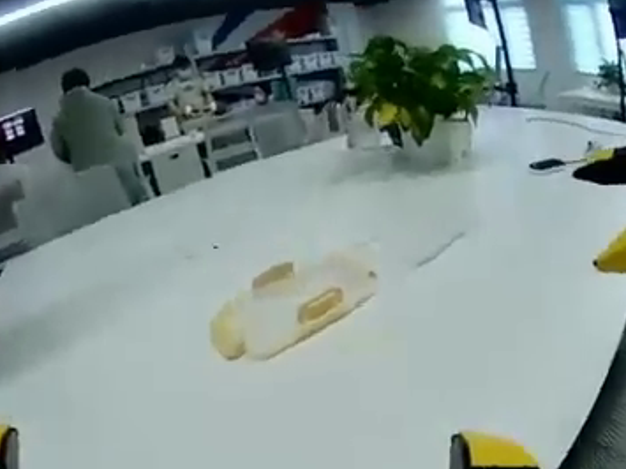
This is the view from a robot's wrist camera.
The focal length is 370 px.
more remote of the potted plant at column 422, row 94 and pixel column 97, row 87: pixel column 97, row 87
pixel column 103, row 215 to pixel column 418, row 0 dist: 683 cm
depth reading for pixel column 355, row 295: 42 cm
true distance pixel column 256, row 156 to pixel column 496, row 0: 227 cm
